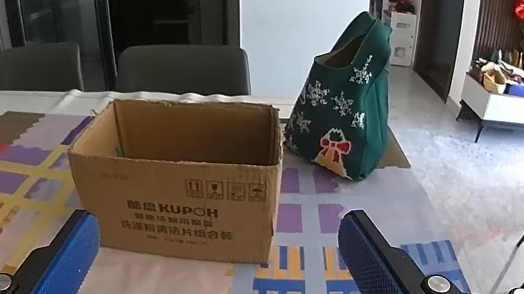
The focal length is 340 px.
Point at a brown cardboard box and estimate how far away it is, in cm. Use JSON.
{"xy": [173, 178], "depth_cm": 33.2}
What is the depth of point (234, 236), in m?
0.360
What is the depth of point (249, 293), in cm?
34.6
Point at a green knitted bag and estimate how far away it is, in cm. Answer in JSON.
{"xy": [337, 126], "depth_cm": 49.4}
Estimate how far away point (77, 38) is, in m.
1.819
